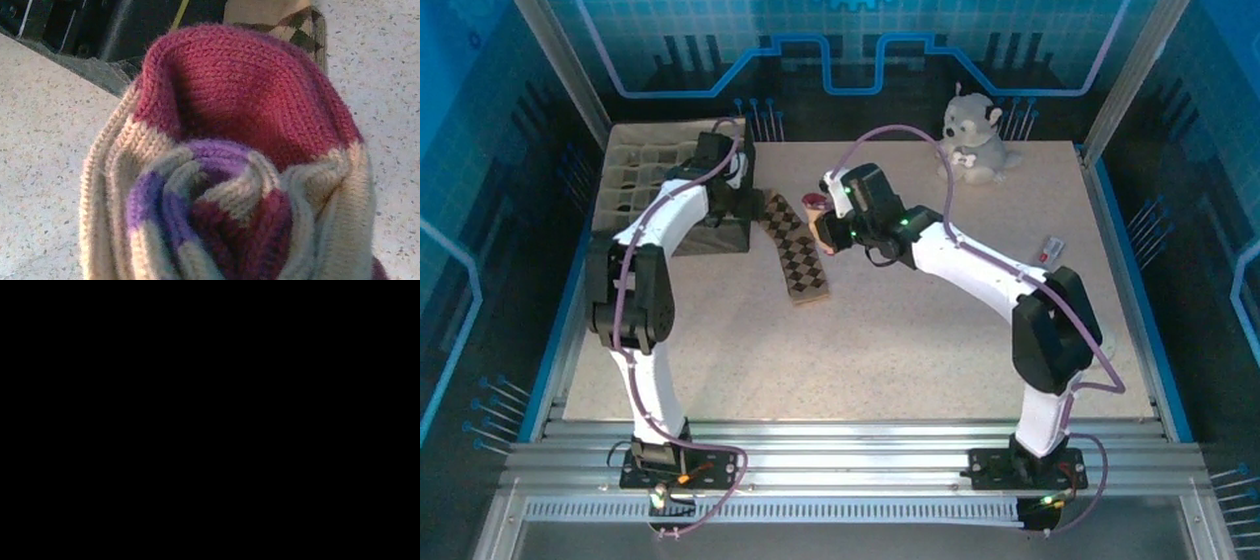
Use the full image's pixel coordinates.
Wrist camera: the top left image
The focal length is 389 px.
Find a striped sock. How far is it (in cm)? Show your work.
Position in the image: (231, 205)
Endpoints: (81, 202), (375, 202)
Size in the image = 375 − 81 = 294 px
True size ≈ 5.3 cm
Depth = focal length × true size / size in the image = 389 × 5.3 / 294 = 7.0 cm
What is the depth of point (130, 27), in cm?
18.5
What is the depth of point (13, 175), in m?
0.342
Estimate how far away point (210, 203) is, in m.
0.071
